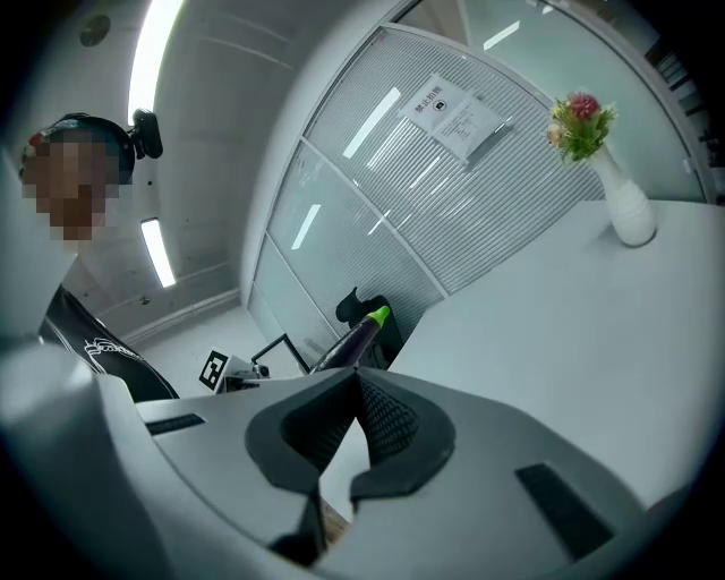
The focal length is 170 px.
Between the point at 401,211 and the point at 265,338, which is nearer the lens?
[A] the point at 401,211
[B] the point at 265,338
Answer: [A] the point at 401,211
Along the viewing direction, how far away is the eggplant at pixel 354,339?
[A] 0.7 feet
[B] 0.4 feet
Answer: [A] 0.7 feet
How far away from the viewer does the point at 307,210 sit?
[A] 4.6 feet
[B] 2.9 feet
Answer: [A] 4.6 feet
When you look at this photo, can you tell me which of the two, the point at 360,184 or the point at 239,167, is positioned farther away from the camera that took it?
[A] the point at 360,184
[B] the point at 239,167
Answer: [B] the point at 239,167
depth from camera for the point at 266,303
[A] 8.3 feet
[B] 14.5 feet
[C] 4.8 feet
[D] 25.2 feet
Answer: [A] 8.3 feet
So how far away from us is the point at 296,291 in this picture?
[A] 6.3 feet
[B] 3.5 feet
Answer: [A] 6.3 feet
